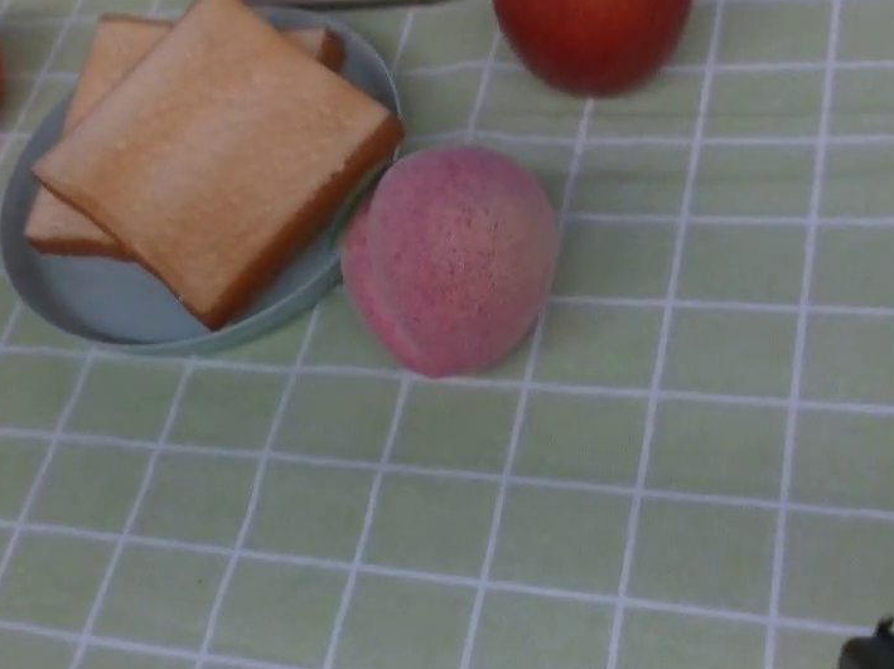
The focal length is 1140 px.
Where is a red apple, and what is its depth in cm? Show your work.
Pixel: (590, 23)
Opposite edges: (503, 34), (681, 34)
Span in pixels = 681 - 503 = 178 px
Actual span ~ 7.0 cm
Depth = focal length * actual span / span in pixels = 1140 * 7.0 / 178 = 44.8 cm
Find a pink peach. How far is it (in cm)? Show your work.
Pixel: (450, 240)
Opposite edges: (374, 336), (532, 178)
Span in pixels = sqrt((532 - 374)**2 + (336 - 178)**2) = 223 px
Actual span ~ 7.8 cm
Depth = focal length * actual span / span in pixels = 1140 * 7.8 / 223 = 39.9 cm
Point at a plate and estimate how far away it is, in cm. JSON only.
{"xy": [97, 296], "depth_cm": 49.5}
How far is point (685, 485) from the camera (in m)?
0.392
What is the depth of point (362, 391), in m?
0.445
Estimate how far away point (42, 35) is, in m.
0.601
